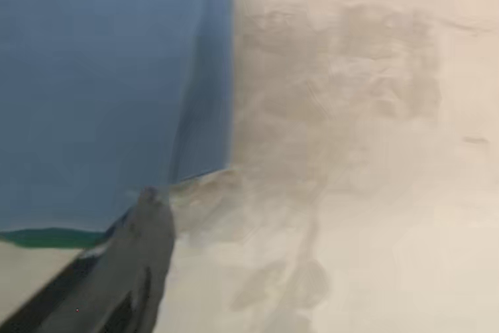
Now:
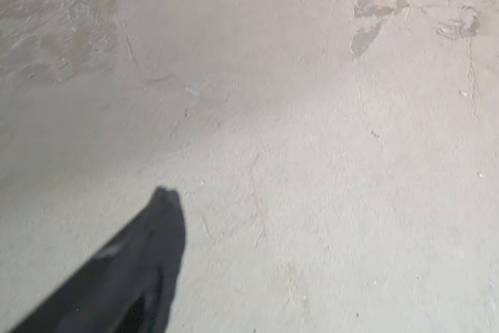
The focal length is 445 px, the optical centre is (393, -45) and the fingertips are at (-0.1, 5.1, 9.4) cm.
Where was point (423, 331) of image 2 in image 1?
out of view
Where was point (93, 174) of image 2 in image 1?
[427, 212]
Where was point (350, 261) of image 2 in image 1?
out of view
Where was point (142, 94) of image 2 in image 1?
[461, 149]
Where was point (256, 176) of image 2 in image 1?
out of view
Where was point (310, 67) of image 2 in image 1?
out of view
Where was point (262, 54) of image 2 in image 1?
out of view
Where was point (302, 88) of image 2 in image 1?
out of view
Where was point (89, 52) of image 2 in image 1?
[420, 100]
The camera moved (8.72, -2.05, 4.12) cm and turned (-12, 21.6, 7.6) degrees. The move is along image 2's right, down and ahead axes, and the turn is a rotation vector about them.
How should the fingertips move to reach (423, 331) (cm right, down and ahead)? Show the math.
Match in image 1: out of view, so can't triangulate
Depth: about 25.0 cm
Right of the camera: about 1.7 cm
Down from the camera: about 19.8 cm
Offset = (right, down, depth) - fingertips = (1.7, 19.8, 25.0) - (-0.1, 5.1, 9.4) = (1.8, 14.7, 15.6) cm
Between the fingers? no
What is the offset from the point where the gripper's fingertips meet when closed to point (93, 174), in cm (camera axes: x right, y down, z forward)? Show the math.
Match in image 1: (427, 212)
Lens distortion: small
With the camera's turn undone = (427, 212) rotated by (12, -21.6, -7.6) degrees = (286, 109)
Parallax in x = 286 - 93 = 193 px
Pixels from centre = 286 - 393 = -107 px
Depth = (focal length * move right - pixels from centre * move ahead) / parallax = (445 * 8.72 - (-107) * 4.12) / 193 = (3880.4 - (-440.84)) / 193 = 4321.24 / 193 = 22.4 cm
Right of the camera: about -15.0 cm
Down from the camera: about 10.3 cm
Offset = (right, down, depth) - fingertips = (-15.0, 10.3, 22.4) - (-0.1, 5.1, 9.4) = (-14.9, 5.2, 13.0) cm
Between the fingers? no
